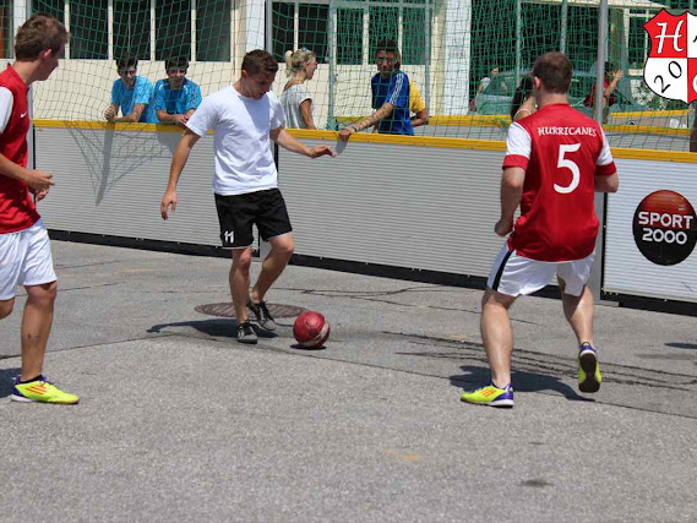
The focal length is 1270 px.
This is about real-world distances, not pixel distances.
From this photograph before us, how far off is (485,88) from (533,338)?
4.88m

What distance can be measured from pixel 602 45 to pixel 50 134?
6.51 meters

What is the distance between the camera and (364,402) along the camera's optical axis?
664cm

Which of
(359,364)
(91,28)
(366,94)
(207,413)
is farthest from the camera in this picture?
(91,28)

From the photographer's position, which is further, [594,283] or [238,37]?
[238,37]

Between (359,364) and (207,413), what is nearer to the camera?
(207,413)

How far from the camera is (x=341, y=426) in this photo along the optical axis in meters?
6.11

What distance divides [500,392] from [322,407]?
92 cm

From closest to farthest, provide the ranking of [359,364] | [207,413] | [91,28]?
1. [207,413]
2. [359,364]
3. [91,28]

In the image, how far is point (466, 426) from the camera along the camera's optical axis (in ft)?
20.3

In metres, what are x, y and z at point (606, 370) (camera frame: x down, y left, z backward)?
(0.67, -1.58, -7.78)

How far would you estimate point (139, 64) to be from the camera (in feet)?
46.8

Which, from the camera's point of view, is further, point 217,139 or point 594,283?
point 594,283

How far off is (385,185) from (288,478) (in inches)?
258

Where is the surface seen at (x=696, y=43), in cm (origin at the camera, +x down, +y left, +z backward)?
(-212, -339, -1236)

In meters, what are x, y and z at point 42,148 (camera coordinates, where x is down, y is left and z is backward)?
(-1.26, 3.42, -14.17)

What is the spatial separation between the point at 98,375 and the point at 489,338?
87.0 inches

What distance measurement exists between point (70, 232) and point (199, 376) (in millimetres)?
7332

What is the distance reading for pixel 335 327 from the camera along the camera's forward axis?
29.5 ft

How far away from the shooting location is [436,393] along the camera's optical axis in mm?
6872

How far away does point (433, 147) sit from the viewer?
1121cm

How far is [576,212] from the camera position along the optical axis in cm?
666

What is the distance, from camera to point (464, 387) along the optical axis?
7.04 metres
